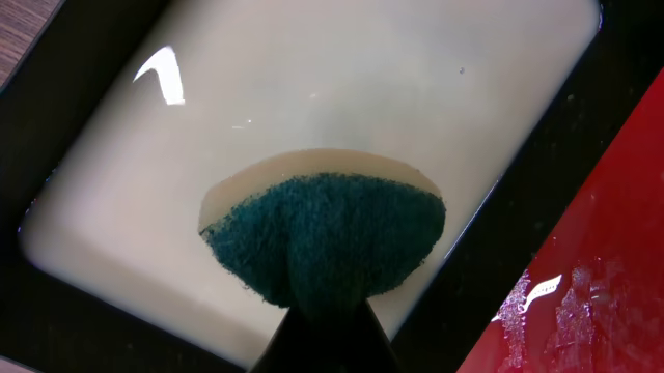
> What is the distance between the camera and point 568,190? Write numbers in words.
fourteen centimetres
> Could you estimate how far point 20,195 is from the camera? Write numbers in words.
thirteen centimetres
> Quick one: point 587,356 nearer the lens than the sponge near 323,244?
no
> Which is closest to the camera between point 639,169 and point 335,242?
point 335,242
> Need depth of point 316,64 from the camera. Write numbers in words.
fifteen centimetres
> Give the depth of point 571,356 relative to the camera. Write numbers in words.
twenty centimetres
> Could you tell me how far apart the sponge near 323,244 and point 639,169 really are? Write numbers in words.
twenty-two centimetres
